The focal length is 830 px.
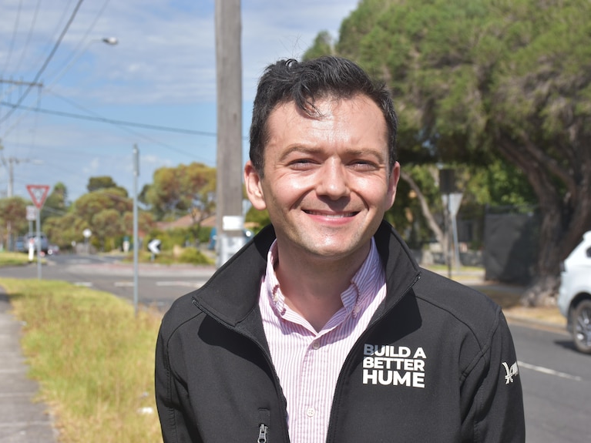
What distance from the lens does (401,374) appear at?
6.72 ft

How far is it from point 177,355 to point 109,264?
44364 millimetres

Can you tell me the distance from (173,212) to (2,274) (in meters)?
38.7

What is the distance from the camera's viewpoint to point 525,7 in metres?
16.9

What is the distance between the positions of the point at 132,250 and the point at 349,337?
63917 mm

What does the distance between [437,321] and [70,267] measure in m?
41.3

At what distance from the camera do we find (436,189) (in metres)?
41.6

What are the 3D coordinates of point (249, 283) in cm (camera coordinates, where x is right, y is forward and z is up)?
(-13, 237, -18)

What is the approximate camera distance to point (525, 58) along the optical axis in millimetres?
15366

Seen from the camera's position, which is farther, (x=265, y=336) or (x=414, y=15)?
(x=414, y=15)

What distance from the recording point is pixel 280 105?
2.25 meters

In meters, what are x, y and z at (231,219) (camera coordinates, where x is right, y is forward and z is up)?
(-0.67, 8.77, 0.02)

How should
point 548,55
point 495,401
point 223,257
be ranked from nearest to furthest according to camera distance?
point 495,401
point 223,257
point 548,55

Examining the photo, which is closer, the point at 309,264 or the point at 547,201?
the point at 309,264

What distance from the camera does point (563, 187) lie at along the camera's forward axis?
2684 cm

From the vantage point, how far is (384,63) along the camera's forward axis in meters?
17.9

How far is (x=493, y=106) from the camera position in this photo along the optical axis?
1619 cm

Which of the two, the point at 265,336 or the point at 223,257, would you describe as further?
the point at 223,257

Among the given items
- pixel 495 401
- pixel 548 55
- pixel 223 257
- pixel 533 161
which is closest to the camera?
pixel 495 401

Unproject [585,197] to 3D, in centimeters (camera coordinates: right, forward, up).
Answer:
(598, 1723, 49)

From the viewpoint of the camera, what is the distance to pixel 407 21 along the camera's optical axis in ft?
58.2

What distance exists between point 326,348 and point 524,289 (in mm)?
21478

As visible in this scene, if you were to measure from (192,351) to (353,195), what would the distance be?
1.98 feet
